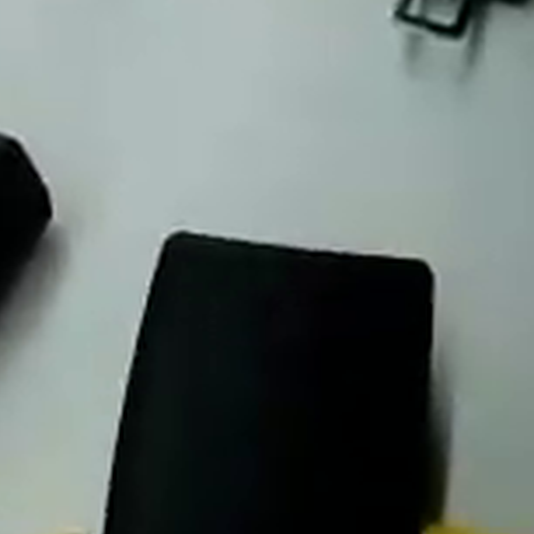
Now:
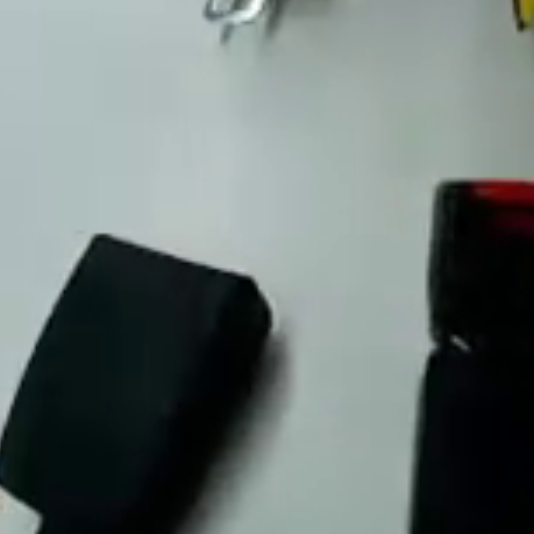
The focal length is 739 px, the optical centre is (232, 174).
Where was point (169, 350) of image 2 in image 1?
out of view
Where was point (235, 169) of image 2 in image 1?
[77, 58]
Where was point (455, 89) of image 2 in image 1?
[342, 7]
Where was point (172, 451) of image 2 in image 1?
out of view
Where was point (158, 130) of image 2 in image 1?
[13, 16]
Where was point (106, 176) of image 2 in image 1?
out of view
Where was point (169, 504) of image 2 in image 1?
out of view
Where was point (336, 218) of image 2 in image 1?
[169, 117]
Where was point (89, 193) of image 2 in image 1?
out of view
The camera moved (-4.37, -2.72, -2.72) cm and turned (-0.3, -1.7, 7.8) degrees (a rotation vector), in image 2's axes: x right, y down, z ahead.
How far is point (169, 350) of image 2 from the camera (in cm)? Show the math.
Same point in image 1: out of view, so can't triangulate
Depth by eye ≈ 16.9 cm
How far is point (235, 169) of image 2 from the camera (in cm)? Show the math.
Same point in image 1: (77, 58)
Lens distortion: small
With the camera's turn undone = (77, 58) rotated by (0.3, 1.7, -7.8) degrees = (85, 75)
Parallax in x = 85 − 235 = -150 px
Pixels from centre = 85 − 232 = -147 px
Depth = (focal length × move right − pixels from centre × move ahead) ÷ parallax = (739 × (-4.37) − (-147) × (-2.72)) ÷ (-150) = (-3229.43 − 399.84) ÷ (-150) = -3629.27 ÷ (-150) = 24.2 cm
